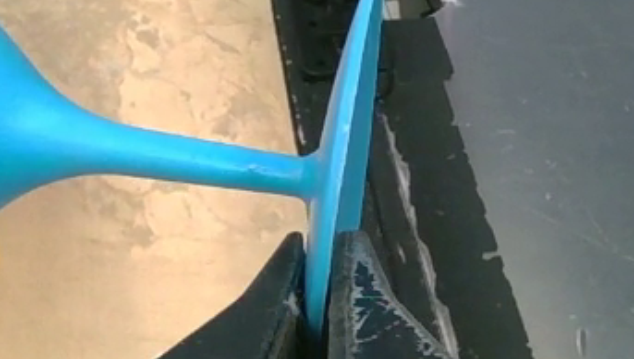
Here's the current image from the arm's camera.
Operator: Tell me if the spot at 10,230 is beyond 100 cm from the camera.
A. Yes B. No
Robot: B
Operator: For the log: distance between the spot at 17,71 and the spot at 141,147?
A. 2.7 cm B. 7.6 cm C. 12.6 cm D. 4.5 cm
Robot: A
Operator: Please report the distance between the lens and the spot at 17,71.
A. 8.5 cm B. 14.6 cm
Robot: B
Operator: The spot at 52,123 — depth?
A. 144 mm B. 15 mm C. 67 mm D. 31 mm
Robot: A
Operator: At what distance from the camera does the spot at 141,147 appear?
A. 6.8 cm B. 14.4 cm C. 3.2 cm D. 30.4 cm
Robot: B
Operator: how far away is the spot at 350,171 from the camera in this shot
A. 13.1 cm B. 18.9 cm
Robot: A
